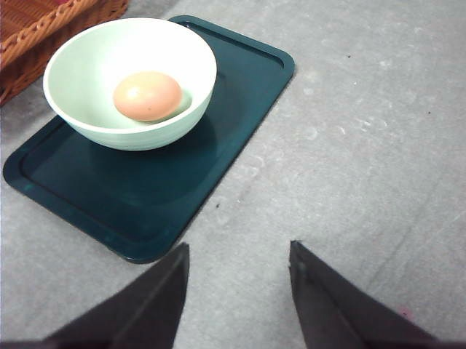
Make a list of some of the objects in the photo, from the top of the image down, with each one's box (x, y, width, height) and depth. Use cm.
brown wicker basket: [0, 0, 129, 105]; 27.8 cm
dark green tray: [4, 16, 290, 246]; 26.7 cm
light green bowl: [43, 18, 173, 133]; 28.6 cm
brown egg: [113, 71, 69, 50]; 27.4 cm

